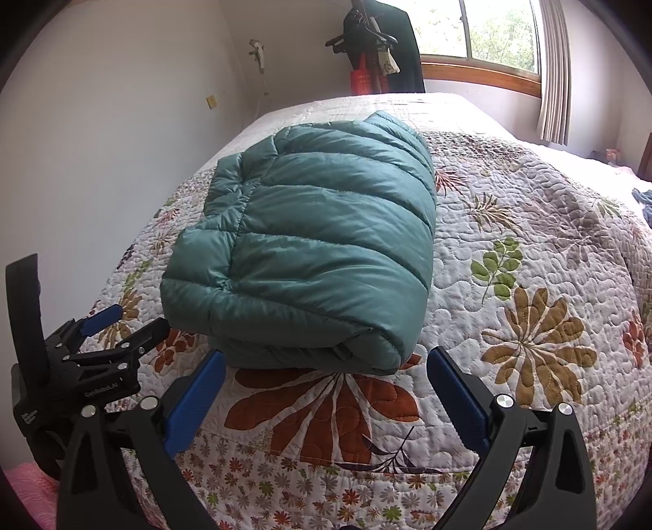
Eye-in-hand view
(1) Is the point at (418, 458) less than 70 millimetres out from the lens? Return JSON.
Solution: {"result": false}
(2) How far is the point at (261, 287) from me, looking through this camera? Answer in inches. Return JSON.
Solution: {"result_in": 6}
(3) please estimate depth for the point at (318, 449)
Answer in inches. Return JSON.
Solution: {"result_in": 7}
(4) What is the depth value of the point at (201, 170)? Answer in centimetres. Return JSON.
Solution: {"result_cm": 66}
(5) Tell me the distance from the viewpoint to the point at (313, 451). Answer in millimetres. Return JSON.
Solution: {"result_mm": 170}
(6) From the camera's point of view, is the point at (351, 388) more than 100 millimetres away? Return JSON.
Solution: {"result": true}
